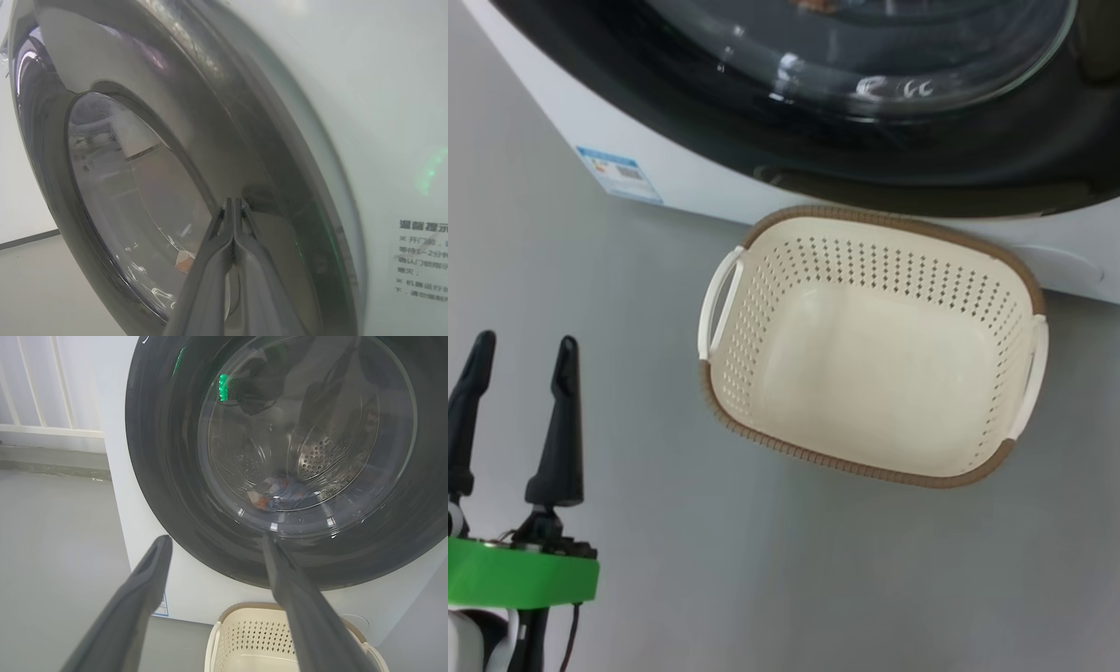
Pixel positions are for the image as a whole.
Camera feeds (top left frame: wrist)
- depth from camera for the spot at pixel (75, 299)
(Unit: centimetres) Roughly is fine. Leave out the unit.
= 81
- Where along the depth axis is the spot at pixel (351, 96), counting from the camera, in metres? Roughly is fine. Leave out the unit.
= 0.10
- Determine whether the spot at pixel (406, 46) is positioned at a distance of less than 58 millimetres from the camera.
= Nope.
